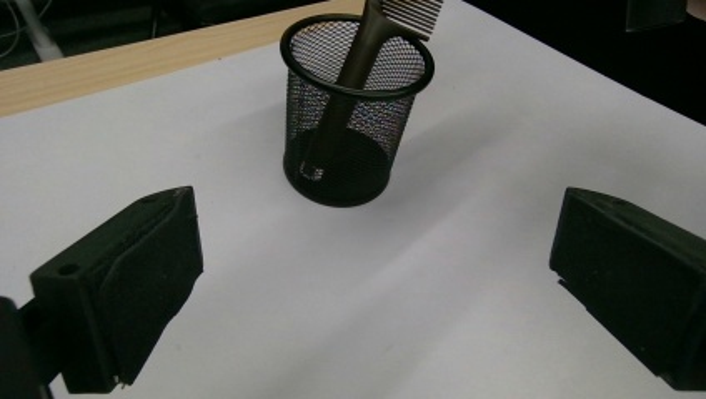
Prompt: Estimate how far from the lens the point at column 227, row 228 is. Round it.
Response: about 0.24 meters

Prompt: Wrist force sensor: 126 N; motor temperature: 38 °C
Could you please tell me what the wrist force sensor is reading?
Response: The wrist force sensor is reading 126 N.

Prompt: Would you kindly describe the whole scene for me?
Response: A black mesh cup holding a dark comb stands on a pale surface with a light wood-coloured strip behind it. Two dark gripper fingers reach in from the left and right sides. The areas beyond the surface are mostly dark.

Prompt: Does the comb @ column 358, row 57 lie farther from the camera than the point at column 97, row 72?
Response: no

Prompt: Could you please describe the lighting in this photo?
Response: Rather dim, with soft shadows

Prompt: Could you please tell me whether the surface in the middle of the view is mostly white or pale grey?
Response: Yes, it is.

